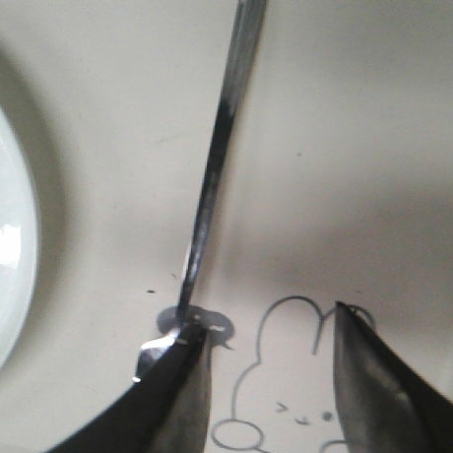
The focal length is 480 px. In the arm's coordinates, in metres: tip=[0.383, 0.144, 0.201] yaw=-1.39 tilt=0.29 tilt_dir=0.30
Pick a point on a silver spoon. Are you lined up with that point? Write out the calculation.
Silver spoon: pixel (236, 64)
Where the gripper would land: (283, 291)
Error right in the image ≈ -0.015 m
Error up in the image ≈ 0.086 m
Image right, in the arm's axes = (cos(yaw), sin(yaw)) = (cos(-1.39), sin(-1.39)) = (0.180, -0.984)
Image up, in the arm's axes = (-sin(yaw), cos(yaw)) = (0.984, 0.180)
Move = error right · image right + error up · image up = -0.015 · (0.180, -0.984) + 0.086 · (0.984, 0.180) = (0.082, 0.030) m
New position = tip + move = (0.383, 0.144) + (0.082, 0.030) = (0.465, 0.174) m
Distance to move = √(0.082² + 0.030²) = 0.087 m
Lined up (within 0.02 m)? 0.087 ≥ 0.02, so no
